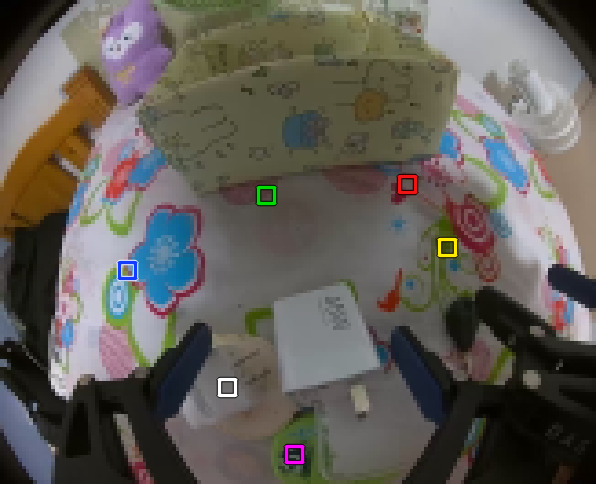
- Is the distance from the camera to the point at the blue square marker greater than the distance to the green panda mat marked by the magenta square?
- yes
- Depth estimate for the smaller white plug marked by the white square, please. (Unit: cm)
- 10.2 centimeters
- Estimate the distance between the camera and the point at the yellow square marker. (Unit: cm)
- 14.7 centimeters
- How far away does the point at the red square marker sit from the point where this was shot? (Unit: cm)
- 16.4 centimeters
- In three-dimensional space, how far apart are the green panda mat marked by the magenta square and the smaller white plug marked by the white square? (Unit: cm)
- 7.0 centimeters
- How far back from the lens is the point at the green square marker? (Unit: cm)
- 17.0 centimeters
